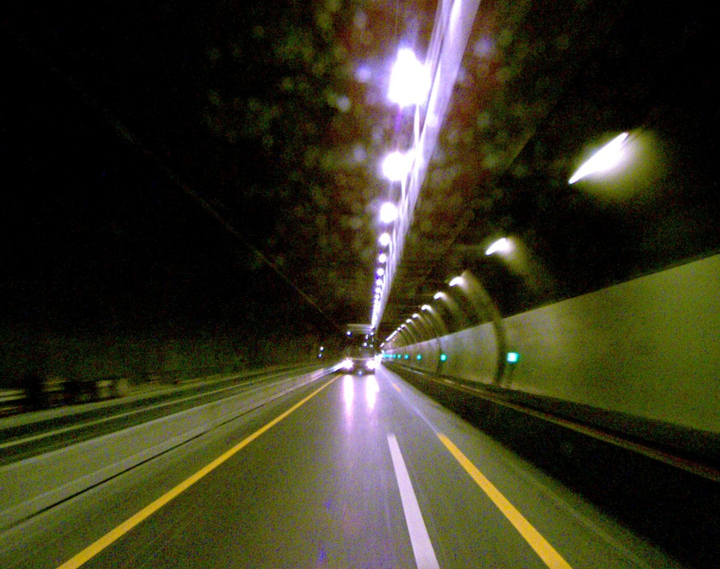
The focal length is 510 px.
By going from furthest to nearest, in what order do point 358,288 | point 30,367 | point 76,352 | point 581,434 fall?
point 358,288
point 76,352
point 30,367
point 581,434

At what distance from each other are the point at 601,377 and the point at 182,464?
34.4ft

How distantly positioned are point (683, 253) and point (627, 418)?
4.00m

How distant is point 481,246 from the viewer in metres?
18.6

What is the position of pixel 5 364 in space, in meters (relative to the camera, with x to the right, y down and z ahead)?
(-10.51, 2.40, 14.93)

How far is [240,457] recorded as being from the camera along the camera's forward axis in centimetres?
808

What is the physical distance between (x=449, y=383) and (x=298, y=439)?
19.0 m

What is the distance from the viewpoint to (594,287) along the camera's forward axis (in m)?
12.9

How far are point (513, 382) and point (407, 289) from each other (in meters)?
9.73

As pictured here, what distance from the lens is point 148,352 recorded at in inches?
966

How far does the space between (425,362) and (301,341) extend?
27.3 metres

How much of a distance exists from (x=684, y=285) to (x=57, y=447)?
40.0ft

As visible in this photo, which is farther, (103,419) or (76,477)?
(103,419)

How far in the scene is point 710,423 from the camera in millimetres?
8416

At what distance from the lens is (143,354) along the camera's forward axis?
24.0 m

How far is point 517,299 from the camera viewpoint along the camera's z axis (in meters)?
19.0

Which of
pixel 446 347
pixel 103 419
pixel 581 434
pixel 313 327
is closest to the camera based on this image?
pixel 581 434

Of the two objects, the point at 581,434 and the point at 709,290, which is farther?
the point at 581,434

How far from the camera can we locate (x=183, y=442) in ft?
28.9

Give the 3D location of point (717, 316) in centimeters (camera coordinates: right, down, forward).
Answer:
(611, 56, 859)

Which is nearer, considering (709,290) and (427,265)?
(709,290)

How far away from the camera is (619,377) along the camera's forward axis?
39.3 ft

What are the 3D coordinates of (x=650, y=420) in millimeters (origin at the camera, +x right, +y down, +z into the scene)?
(6055, 2839, 10159)
